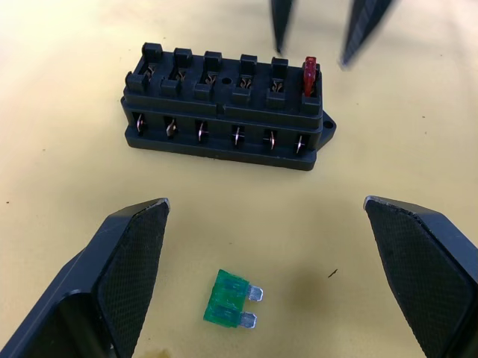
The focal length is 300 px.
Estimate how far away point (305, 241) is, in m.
0.120
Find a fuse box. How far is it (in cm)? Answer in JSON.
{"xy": [228, 112], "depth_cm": 13.2}
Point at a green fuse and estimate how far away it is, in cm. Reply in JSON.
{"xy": [230, 300], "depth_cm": 10.5}
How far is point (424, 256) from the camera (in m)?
0.070
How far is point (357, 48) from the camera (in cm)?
11.5
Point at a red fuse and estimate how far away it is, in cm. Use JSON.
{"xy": [310, 73], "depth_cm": 12.6}
